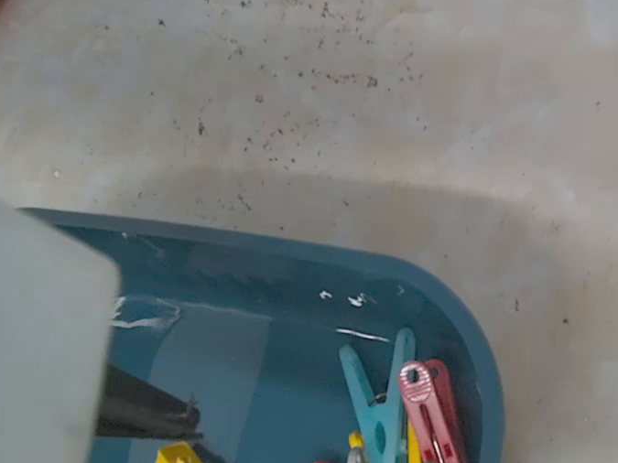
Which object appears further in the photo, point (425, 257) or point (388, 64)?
point (388, 64)

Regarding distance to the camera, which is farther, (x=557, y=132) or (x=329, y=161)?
(x=329, y=161)

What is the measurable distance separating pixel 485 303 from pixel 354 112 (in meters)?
0.106

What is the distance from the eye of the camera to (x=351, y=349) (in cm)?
25.1

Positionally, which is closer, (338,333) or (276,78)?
(338,333)

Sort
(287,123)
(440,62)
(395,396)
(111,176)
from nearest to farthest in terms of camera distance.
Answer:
(395,396), (440,62), (287,123), (111,176)

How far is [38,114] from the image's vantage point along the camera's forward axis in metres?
0.391

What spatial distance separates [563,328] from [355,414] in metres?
0.089

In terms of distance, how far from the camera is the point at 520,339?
0.223m

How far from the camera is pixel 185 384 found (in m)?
0.292

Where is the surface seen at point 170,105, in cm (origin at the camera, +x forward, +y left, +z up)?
(34.6, 6.5, 5.8)

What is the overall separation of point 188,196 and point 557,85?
0.181m

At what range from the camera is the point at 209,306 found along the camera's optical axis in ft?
0.973

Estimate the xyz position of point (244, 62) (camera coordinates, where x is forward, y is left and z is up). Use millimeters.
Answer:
(329, 28, 77)

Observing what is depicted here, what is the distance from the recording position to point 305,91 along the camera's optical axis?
306 millimetres

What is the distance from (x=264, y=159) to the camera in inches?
12.09

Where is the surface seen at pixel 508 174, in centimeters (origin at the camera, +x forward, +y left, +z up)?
(24.4, -8.2, 2.2)

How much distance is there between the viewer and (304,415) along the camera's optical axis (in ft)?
0.849

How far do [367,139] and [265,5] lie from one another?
97mm

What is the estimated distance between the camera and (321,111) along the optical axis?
0.979ft

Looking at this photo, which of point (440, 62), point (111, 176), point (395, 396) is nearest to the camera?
point (395, 396)

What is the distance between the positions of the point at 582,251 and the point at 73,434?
7.82 inches

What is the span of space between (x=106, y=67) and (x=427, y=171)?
20.0cm
